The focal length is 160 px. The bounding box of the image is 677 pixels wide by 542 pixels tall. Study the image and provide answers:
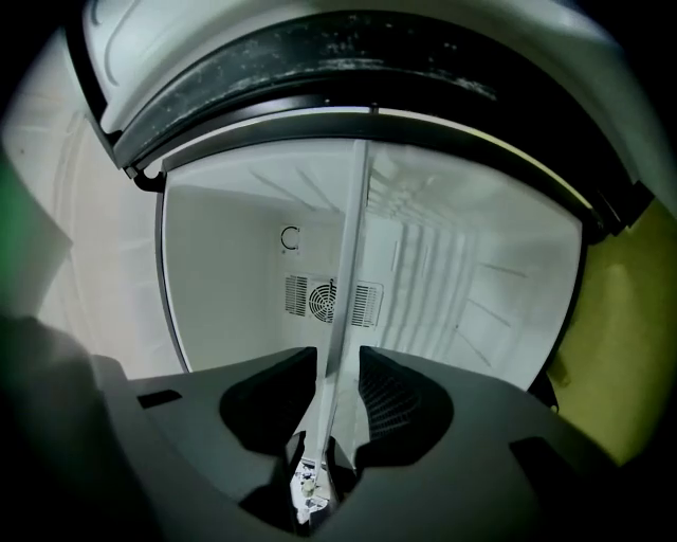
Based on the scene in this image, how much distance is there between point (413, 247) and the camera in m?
0.275

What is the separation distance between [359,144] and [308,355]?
0.439 ft

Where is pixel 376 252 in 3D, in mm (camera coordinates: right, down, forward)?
(70, -29, 291)

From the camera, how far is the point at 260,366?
6.7 centimetres

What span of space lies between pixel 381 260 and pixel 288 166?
0.757 ft

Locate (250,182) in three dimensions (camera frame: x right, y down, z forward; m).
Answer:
(-0.087, -0.085, 0.136)

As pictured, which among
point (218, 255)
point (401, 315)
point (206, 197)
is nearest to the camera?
point (206, 197)

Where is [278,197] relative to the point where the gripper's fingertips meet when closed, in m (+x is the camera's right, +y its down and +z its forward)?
(-0.068, -0.142, 0.080)

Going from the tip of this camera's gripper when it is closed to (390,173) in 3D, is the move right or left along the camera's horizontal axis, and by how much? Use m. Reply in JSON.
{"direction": "right", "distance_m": 0.046}

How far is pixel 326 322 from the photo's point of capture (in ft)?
1.052

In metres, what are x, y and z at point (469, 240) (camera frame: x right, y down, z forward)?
(0.237, -0.049, 0.239)

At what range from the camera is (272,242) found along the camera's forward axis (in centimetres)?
30.5

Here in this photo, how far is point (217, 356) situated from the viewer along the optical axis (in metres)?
0.168

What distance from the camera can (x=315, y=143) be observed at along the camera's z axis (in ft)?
0.267

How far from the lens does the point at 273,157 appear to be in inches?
3.51

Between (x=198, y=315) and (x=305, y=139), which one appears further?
(x=198, y=315)

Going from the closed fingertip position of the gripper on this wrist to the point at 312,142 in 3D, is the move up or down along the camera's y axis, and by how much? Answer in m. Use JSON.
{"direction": "up", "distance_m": 0.129}

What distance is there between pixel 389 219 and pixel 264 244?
0.777 ft

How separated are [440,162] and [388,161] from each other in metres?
0.031

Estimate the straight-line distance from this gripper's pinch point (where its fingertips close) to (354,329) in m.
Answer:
0.235

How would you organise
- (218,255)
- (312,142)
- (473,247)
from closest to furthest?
(312,142), (218,255), (473,247)

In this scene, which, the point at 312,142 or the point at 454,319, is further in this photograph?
the point at 454,319

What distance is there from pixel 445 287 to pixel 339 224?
0.237m

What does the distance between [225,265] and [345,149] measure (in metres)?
0.222

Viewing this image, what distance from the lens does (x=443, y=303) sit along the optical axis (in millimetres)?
277

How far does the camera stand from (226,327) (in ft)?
0.700

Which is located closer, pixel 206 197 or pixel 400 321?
pixel 206 197
